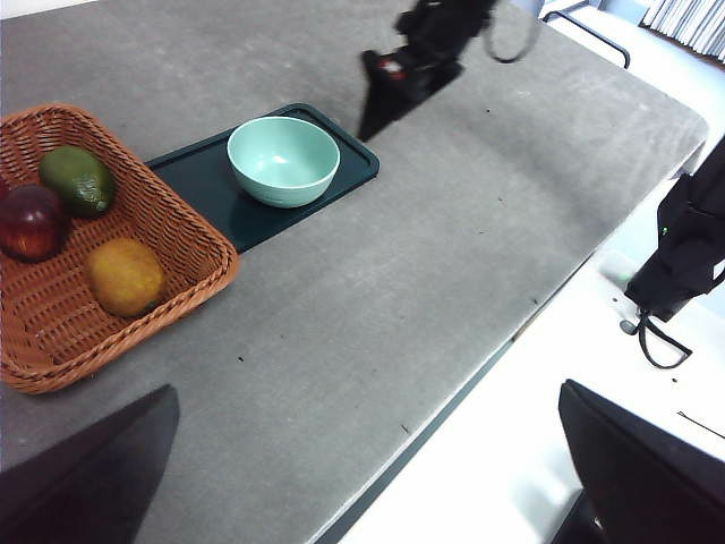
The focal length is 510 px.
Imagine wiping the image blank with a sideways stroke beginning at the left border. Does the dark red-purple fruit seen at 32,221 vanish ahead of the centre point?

Yes

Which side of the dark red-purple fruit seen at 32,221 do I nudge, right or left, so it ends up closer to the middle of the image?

Left

